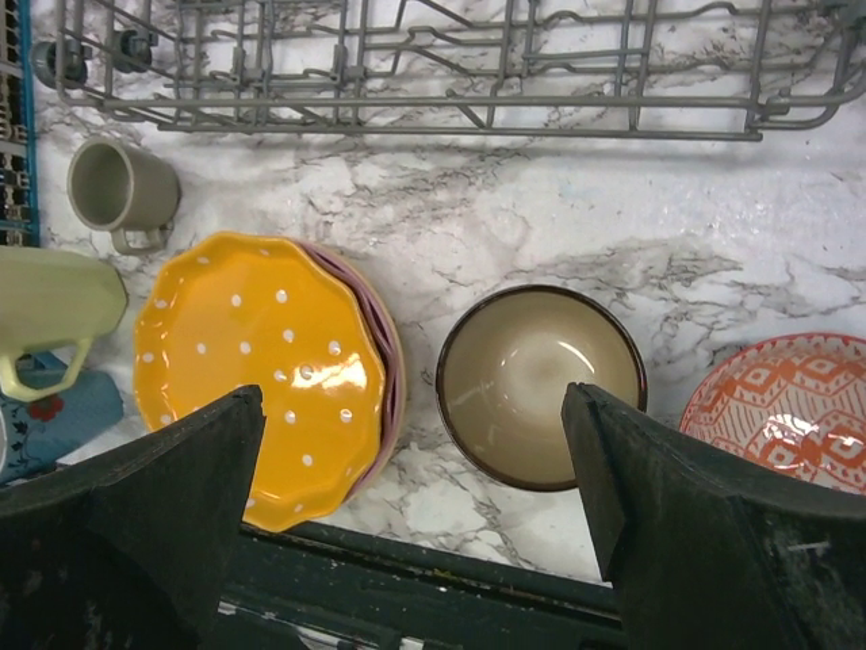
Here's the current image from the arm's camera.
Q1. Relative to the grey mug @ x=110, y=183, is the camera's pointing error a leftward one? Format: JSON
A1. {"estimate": "no"}

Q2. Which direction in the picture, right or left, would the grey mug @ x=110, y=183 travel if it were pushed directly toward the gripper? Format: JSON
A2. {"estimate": "right"}

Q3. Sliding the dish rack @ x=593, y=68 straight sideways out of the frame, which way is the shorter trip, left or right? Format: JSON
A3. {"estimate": "right"}

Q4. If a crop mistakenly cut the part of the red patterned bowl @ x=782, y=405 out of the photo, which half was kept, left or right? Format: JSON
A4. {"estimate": "left"}

